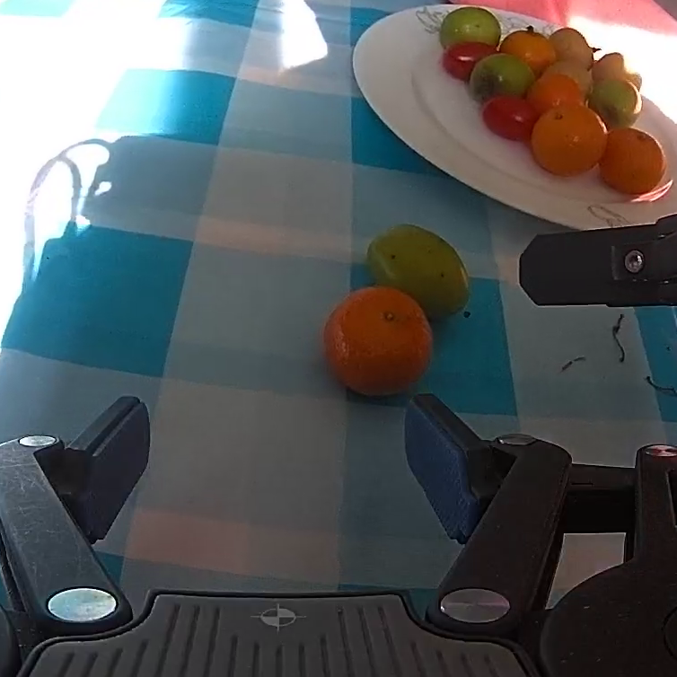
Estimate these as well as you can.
Looking from the camera, where would a wedge on the orange seen at (x=376, y=331) stop it from drifting sideways into the red tomato seen at (x=511, y=116), right or left?
Answer: Right.
Making a two-panel strip of the red tomato seen at (x=511, y=116) and the orange seen at (x=376, y=331) arranged as they are in the photo, which panel goes on the right, the red tomato seen at (x=511, y=116) or the orange seen at (x=376, y=331)?
Answer: The red tomato.
